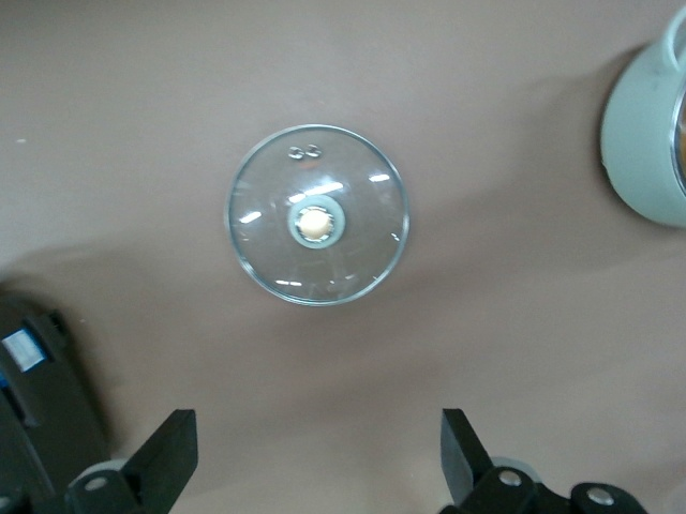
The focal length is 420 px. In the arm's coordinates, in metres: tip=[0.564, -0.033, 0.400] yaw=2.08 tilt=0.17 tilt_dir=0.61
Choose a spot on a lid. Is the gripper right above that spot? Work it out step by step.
Lid: pixel (317, 220)
Going straight down, the gripper lands at: (332, 237)
Error right in the image ~ -0.017 m
Error up in the image ~ 0.025 m
Image right, in the arm's axes = (cos(yaw), sin(yaw)) = (cos(2.08), sin(2.08)) = (-0.487, 0.873)
Image up, in the arm's axes = (-sin(yaw), cos(yaw)) = (-0.873, -0.487)
Move = error right * image right + error up * image up = -0.017 * (-0.487, 0.873) + 0.025 * (-0.873, -0.487) = (-0.014, -0.027) m
Target = tip + move = (0.564, -0.033) + (-0.014, -0.027) = (0.550, -0.060) m
Distance to move = sqrt((-0.014)**2 + (-0.027)**2) = 0.030 m
Lined up (within 0.02 m)? 0.030 >= 0.02, so no
